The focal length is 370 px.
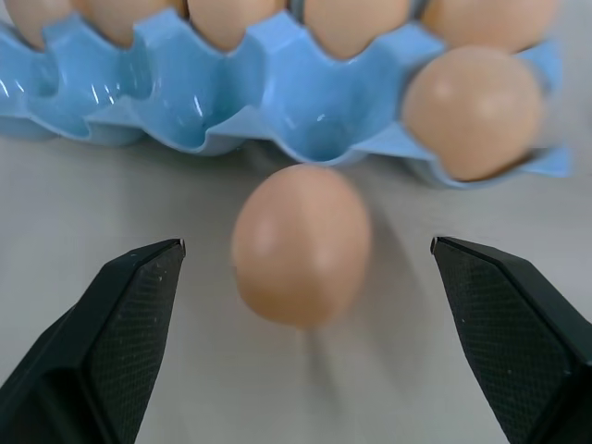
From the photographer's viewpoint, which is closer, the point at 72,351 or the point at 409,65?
the point at 72,351

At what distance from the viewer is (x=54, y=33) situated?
0.466ft

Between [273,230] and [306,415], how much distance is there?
5.4cm

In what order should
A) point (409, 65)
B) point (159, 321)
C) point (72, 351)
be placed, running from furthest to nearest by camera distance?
point (409, 65), point (159, 321), point (72, 351)

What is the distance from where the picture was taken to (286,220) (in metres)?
0.087

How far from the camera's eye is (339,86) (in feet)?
0.445

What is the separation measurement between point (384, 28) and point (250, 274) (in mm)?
101

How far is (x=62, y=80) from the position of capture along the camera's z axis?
14.4cm

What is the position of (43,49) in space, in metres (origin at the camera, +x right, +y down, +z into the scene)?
(-0.103, -0.072, 0.151)

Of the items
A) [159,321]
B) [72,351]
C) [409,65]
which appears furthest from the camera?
[409,65]

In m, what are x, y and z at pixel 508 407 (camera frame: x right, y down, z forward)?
(0.041, 0.035, 0.069)

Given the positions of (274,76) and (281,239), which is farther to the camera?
(274,76)

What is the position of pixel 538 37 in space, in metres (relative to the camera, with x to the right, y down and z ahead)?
(0.082, -0.061, 0.119)

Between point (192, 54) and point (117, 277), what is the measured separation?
10.1 centimetres

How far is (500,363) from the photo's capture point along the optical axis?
7.1 cm

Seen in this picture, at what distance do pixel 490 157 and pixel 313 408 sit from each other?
8.7 cm

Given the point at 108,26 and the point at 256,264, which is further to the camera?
the point at 108,26

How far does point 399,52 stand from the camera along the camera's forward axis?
122 mm

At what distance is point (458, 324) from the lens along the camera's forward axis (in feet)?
0.294

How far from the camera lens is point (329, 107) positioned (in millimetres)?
137

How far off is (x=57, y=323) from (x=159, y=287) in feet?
0.082

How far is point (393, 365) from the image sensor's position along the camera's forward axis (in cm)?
10.3

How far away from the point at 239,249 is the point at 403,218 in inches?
2.41
